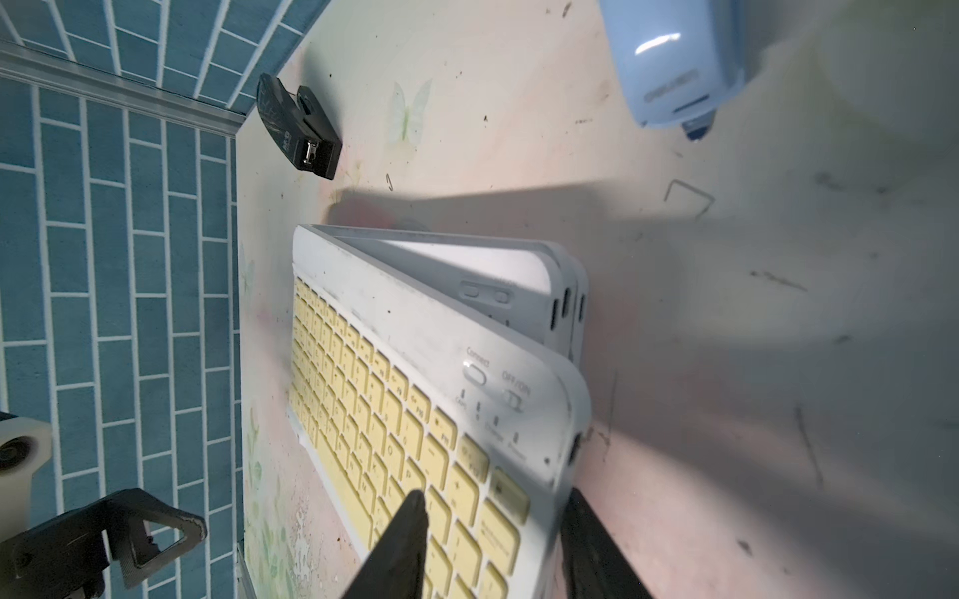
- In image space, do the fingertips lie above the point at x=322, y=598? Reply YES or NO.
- YES.
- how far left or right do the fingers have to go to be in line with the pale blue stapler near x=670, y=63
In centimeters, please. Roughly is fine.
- 4 cm right.
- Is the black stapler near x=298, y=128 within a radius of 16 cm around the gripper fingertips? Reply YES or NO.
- NO.
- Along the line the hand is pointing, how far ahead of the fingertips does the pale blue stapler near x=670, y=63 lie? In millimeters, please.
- 27 mm.
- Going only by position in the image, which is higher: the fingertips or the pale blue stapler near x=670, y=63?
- The pale blue stapler near x=670, y=63.
